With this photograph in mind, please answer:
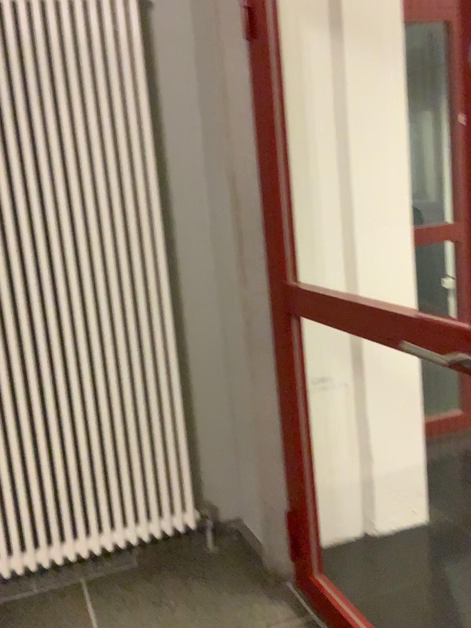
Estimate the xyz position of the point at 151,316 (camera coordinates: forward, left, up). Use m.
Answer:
(2.48, 0.30, -0.01)

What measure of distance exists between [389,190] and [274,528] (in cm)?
131

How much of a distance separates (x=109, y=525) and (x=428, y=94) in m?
2.11

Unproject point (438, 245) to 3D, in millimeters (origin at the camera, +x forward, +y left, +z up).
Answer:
(2901, -861, 290)

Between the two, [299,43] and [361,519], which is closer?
[299,43]

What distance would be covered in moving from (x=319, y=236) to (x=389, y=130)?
46 cm

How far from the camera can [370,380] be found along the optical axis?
8.54 feet

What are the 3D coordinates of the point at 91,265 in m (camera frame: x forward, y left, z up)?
(2.40, 0.51, 0.17)

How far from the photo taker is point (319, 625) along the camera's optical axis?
2222mm

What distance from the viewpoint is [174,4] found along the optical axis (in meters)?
2.42

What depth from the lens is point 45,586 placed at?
2.54 metres

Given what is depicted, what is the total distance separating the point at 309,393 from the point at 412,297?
58 cm

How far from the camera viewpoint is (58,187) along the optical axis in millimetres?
2320

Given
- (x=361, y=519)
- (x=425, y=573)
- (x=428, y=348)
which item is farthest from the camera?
(x=361, y=519)

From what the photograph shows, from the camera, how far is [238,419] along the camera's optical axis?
2.67m

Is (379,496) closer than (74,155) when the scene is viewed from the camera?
No

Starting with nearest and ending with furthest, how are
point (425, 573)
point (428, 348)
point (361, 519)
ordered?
1. point (428, 348)
2. point (425, 573)
3. point (361, 519)

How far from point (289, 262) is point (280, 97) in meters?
0.50

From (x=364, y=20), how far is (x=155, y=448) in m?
1.71

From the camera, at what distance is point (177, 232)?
259cm

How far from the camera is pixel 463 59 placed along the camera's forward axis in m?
1.24

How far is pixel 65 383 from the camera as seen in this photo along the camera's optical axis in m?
2.42

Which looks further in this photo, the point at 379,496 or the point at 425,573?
the point at 379,496
